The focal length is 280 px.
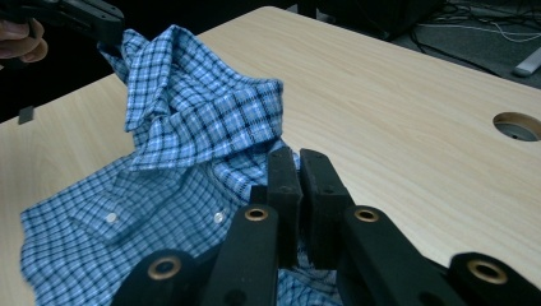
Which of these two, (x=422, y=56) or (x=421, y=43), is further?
(x=421, y=43)

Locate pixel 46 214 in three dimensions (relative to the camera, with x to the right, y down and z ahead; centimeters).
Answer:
(-24.6, 6.7, 30.3)

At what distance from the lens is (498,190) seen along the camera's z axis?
262 millimetres

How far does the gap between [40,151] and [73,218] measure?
166 mm

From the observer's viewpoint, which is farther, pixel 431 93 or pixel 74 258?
pixel 431 93

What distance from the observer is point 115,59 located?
236 mm

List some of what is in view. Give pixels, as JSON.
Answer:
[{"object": "shirt", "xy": [192, 128]}]

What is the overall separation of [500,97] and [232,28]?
1.583ft

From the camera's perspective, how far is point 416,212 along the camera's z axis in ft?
0.848

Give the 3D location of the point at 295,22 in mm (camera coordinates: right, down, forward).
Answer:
(54, -273, 572)

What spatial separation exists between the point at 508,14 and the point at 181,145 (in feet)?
7.798

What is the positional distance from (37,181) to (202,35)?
0.399 meters

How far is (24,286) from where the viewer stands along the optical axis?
252 mm

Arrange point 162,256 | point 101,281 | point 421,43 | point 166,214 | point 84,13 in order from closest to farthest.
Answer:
point 162,256 → point 84,13 → point 101,281 → point 166,214 → point 421,43

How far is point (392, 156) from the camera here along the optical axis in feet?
1.003

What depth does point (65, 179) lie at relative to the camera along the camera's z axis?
0.342 metres

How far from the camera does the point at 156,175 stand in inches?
12.16

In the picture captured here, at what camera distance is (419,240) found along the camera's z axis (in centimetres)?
24.1
